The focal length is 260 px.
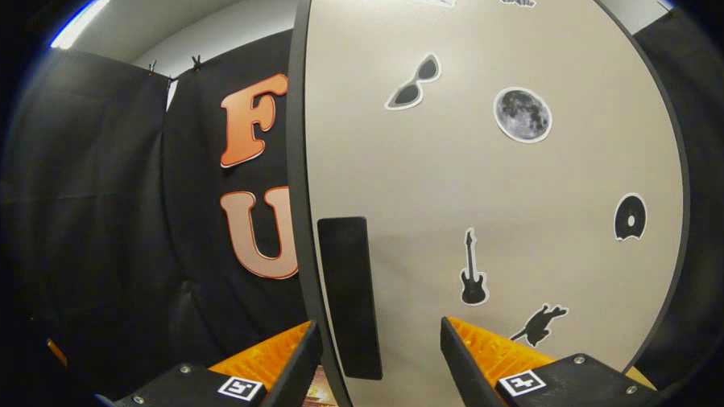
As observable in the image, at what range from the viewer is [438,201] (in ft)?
0.504

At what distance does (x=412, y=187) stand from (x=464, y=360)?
0.115 metres

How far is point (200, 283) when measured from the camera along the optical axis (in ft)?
1.861

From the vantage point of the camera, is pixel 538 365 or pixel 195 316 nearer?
pixel 538 365

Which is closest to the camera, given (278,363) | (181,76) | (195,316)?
(278,363)

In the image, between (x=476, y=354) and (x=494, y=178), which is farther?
(x=494, y=178)

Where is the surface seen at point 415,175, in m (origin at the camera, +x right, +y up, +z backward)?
(0.033, 0.019, -0.155)

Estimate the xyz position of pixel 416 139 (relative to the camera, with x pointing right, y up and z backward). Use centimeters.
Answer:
(3.4, 4.5, -15.3)

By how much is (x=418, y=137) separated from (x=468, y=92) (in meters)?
0.050

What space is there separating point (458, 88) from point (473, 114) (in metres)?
0.023

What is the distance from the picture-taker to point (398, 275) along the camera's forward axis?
16.1cm

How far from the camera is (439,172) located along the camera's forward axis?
0.152 meters

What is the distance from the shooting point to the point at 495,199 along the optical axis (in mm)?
146

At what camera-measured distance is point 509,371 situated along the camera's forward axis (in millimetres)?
69

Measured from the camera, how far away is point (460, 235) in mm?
152

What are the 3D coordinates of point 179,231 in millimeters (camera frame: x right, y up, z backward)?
(-469, -79, -534)

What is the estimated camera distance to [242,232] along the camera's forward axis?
51.3cm

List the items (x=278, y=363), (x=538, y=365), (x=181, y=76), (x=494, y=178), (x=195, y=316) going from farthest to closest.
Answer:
(x=195, y=316) > (x=181, y=76) > (x=494, y=178) > (x=278, y=363) > (x=538, y=365)

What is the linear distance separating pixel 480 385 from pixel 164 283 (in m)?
0.823

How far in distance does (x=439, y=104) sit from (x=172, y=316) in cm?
94.3

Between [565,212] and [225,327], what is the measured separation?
844mm

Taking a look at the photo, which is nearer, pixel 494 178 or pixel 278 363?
pixel 278 363

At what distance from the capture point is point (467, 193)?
0.491ft
